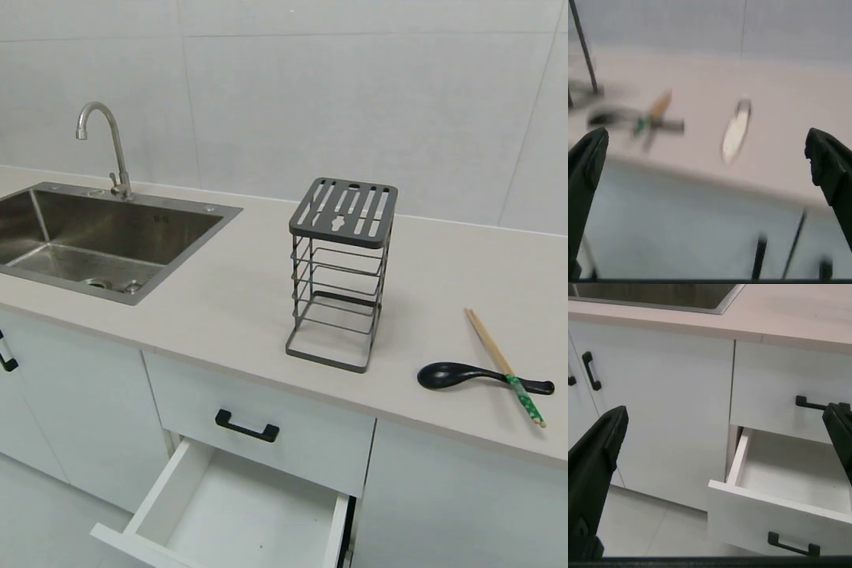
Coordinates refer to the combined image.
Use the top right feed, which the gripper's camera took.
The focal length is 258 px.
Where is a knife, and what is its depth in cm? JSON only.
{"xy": [735, 138], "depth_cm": 39.5}
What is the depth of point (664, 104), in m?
0.516
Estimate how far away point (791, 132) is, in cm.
42.4
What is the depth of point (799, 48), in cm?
77.5
